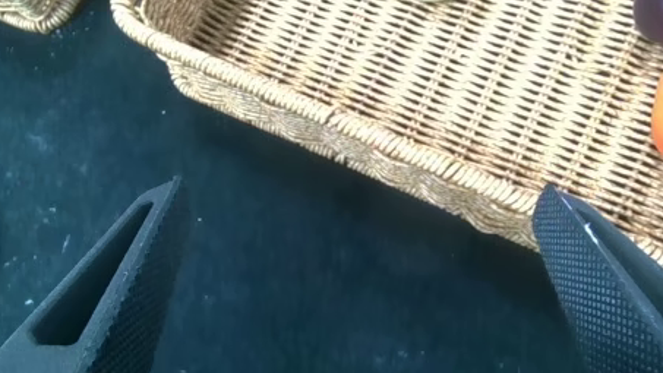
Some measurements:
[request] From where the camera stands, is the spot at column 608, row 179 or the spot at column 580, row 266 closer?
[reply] the spot at column 580, row 266
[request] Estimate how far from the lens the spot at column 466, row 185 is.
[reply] 19.3 cm
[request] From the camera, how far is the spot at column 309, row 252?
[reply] 26.1 cm
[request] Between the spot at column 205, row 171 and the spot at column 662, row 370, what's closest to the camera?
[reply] the spot at column 662, row 370
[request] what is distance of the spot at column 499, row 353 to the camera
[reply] 23.2 cm
